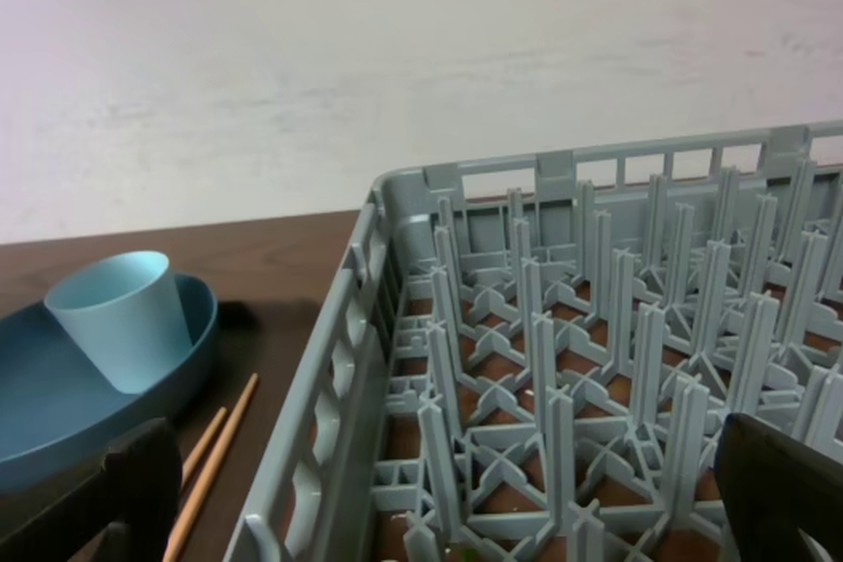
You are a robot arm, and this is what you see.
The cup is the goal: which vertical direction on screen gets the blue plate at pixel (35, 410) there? up
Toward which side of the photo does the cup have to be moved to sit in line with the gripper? right
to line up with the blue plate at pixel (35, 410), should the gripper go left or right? left
